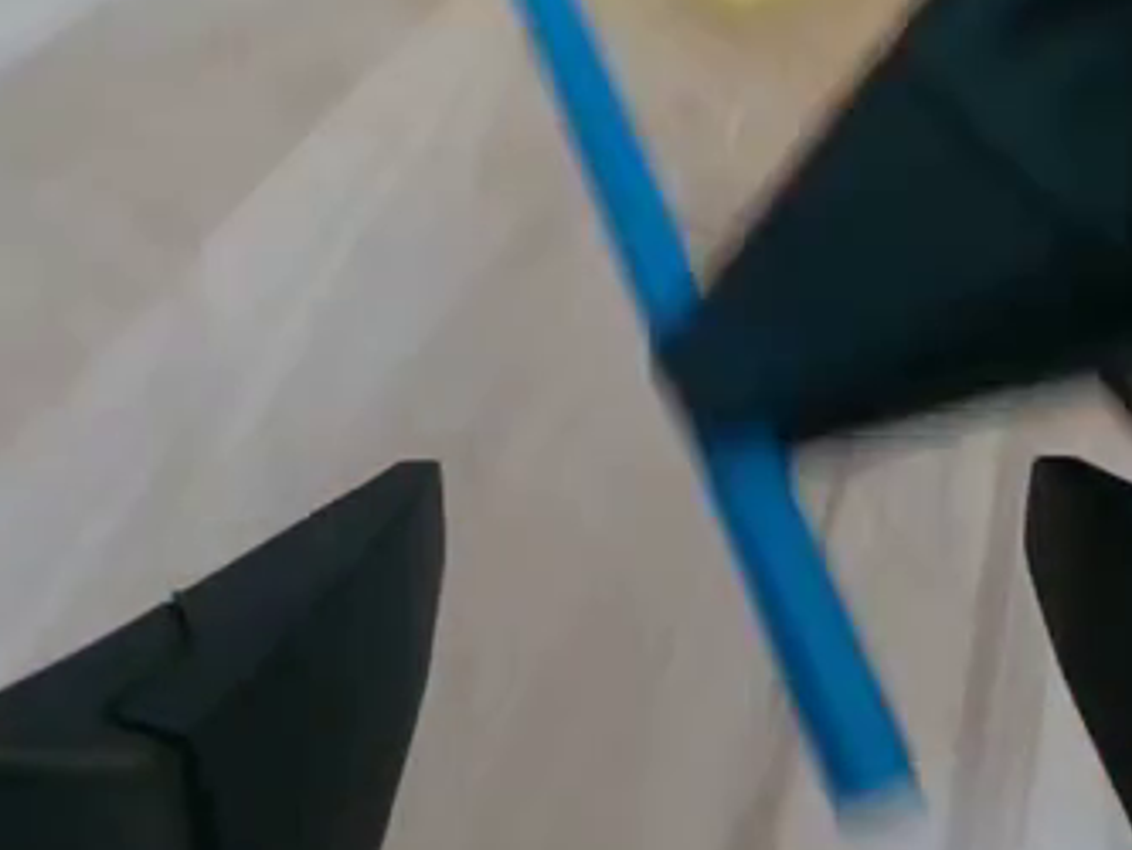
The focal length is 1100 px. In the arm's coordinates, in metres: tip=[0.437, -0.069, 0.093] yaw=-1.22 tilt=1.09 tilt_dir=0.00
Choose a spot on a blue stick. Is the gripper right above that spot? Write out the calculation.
Blue stick: pixel (851, 725)
Where the gripper would land: (745, 514)
Error right in the picture: about -0.003 m
Error up in the picture: about -0.025 m
Picture right, in the arm's axes = (cos(yaw), sin(yaw)) = (cos(-1.22), sin(-1.22)) = (0.344, -0.939)
Picture up, in the arm's axes = (-sin(yaw), cos(yaw)) = (0.939, 0.344)
Move = error right * picture right + error up * picture up = -0.003 * (0.344, -0.939) + (-0.025) * (0.939, 0.344) = (-0.025, -0.006) m
Target = tip + move = (0.437, -0.069) + (-0.025, -0.006) = (0.412, -0.075) m
Distance to move = sqrt((-0.025)^2 + (-0.006)^2) = 0.026 m
Lined up (within 0.02 m)? 0.026 >= 0.02, so no
